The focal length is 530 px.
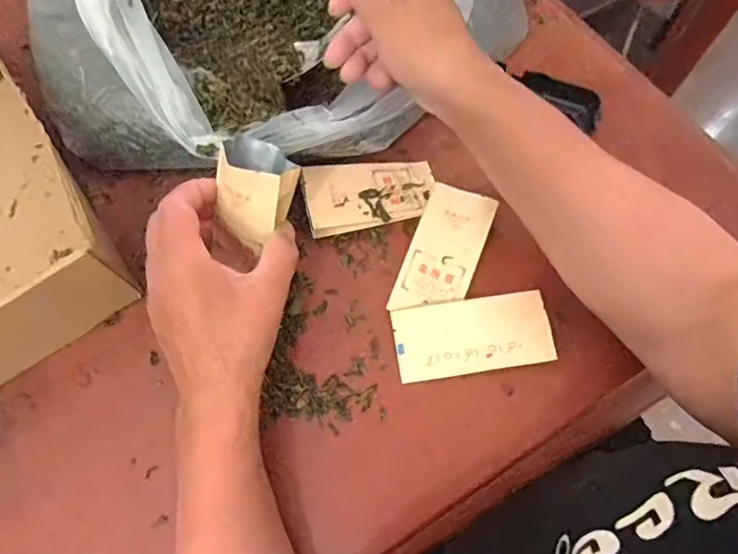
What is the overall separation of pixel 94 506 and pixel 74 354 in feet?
0.341

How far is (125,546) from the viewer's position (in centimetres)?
33.6

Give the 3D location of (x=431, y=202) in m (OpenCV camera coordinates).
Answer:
(0.049, -0.058, 0.412)

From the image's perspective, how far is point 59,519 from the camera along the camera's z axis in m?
0.344

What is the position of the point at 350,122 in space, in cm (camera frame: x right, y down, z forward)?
(-1.4, -11.1, 38.1)

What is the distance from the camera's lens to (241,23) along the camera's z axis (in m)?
0.448

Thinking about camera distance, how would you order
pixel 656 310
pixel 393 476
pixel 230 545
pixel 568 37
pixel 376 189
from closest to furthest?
pixel 230 545 < pixel 656 310 < pixel 393 476 < pixel 376 189 < pixel 568 37

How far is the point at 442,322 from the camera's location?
0.382 m

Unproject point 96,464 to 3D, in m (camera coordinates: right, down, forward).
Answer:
(-0.183, 0.125, 0.355)

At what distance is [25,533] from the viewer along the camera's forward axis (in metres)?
0.341

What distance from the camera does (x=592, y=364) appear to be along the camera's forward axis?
14.47 inches

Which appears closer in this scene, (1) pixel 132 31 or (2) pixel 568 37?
(1) pixel 132 31

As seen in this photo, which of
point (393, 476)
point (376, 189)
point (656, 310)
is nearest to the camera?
point (656, 310)

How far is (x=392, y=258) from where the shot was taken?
410 mm

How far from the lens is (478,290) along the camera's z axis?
1.296 ft

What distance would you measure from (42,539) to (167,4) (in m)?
0.405

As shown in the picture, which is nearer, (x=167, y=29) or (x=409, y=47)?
(x=409, y=47)

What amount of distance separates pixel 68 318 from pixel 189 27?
26.7 cm

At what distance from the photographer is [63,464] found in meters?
0.354

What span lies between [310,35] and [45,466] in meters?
0.392

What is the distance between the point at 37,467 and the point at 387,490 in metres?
0.234

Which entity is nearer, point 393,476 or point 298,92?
point 393,476

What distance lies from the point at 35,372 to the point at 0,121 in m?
0.227
